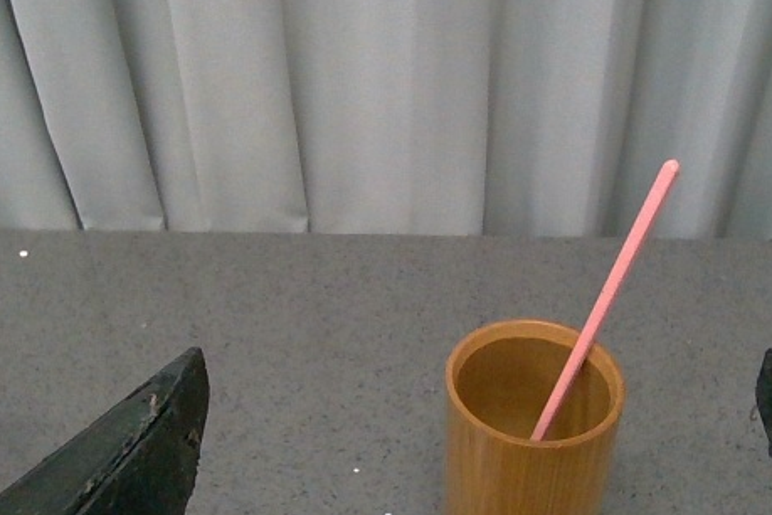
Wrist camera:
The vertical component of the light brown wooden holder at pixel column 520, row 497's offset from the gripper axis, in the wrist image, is 18.7 centimeters down.
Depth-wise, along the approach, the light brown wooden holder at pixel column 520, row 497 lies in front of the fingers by 11.8 centimeters.
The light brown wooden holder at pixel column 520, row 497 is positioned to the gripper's right.
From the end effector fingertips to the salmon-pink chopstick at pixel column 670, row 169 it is 24.1 centimeters.
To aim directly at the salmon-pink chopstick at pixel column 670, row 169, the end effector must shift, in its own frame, down.
